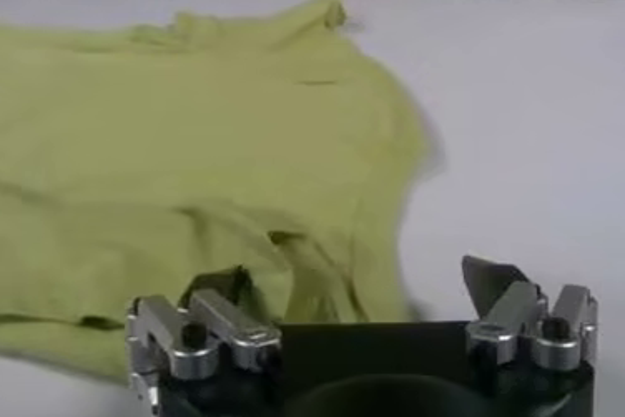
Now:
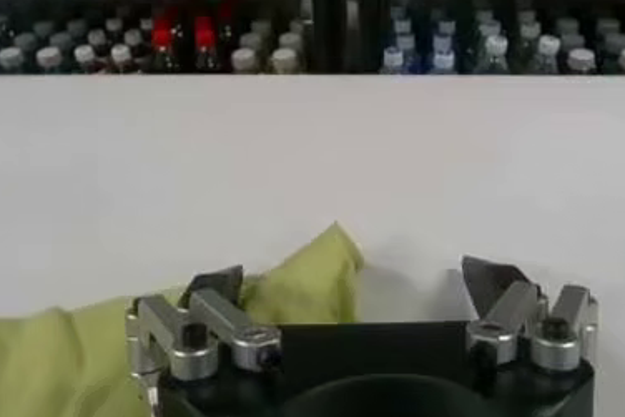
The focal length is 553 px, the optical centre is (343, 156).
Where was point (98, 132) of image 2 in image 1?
[119, 9]
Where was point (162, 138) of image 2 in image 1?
[158, 13]
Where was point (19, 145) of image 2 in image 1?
[70, 14]
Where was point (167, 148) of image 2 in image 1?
[161, 17]
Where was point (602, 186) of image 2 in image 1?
[405, 37]
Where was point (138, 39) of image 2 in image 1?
out of view
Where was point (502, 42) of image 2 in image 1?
out of view
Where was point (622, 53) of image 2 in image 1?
hidden
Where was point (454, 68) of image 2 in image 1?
hidden
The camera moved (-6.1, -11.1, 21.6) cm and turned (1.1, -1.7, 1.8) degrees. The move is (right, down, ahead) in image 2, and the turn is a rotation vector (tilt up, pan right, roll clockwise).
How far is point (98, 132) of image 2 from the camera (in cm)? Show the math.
In image 1: (119, 9)
Lens distortion: small
With the camera's turn undone = (119, 9) rotated by (-1.1, 1.7, -1.8) degrees = (135, 29)
Parallax in y = 29 - 132 = -103 px
Pixels from centre = 29 - 156 = -127 px
Depth = (focal length * move down - pixels from centre * move ahead) / parallax = (553 * (-11.1) - (-127) * 21.6) / (-103) = (-6138.3 - (-2743.2)) / (-103) = -3395.1 / (-103) = 33.0 cm
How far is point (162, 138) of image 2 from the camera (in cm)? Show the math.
In image 1: (158, 13)
Lens distortion: small
With the camera's turn undone = (158, 13) rotated by (-1.1, 1.7, -1.8) degrees = (173, 31)
Parallax in y = 31 - 138 = -107 px
Pixels from centre = 31 - 156 = -125 px
Depth = (focal length * move down - pixels from centre * move ahead) / parallax = (553 * (-11.1) - (-125) * 21.6) / (-107) = (-6138.3 - (-2700)) / (-107) = -3438.3 / (-107) = 32.1 cm
